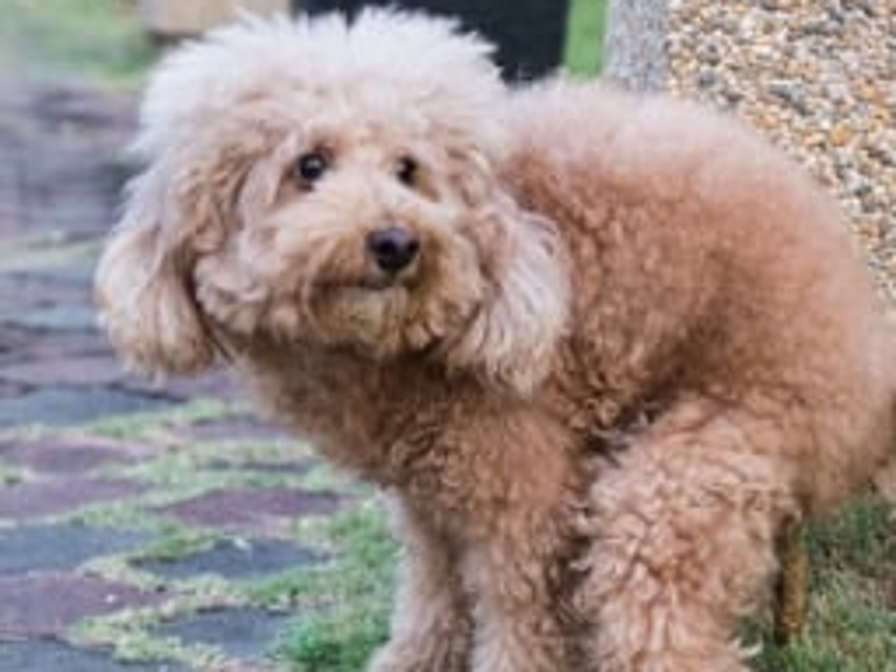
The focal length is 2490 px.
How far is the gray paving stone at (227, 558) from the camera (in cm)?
443.0
